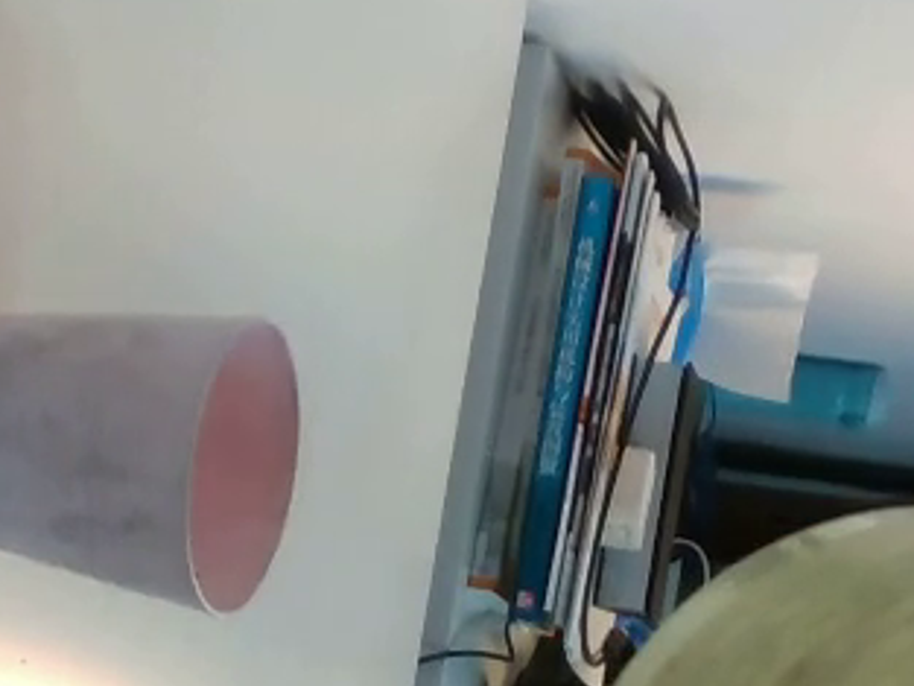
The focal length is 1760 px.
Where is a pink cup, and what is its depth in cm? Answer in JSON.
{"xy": [121, 448], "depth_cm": 42.4}
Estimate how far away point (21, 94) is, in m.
0.492
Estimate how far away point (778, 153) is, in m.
1.177
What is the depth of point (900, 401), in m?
2.054
